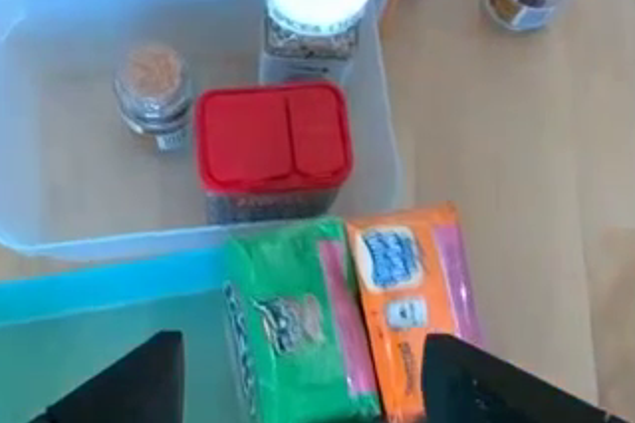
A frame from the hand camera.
If the red-lidded jar at x=272, y=145 slides left in the image, does the sideways gap between it and the small spice jar at x=155, y=90 get smaller?
Yes.
Would the small spice jar at x=155, y=90 survive a crop that discards the right half of the image?
Yes.
Suppose a fan blew on the green tray at x=16, y=376 from the side that faces the centre of the picture. Which way would it get pushed, left or right?
Left.
